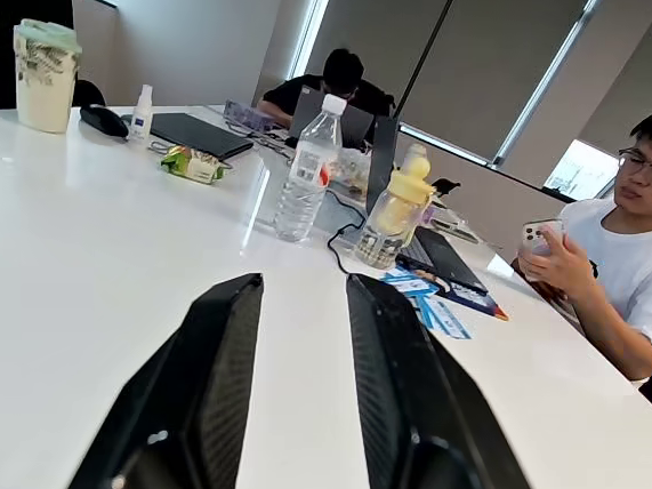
The estimate for the length of the cup at (47,51) is 165 millimetres.
Looking at the shirt at (636,263) and the cup at (47,51), the one further back is the shirt.
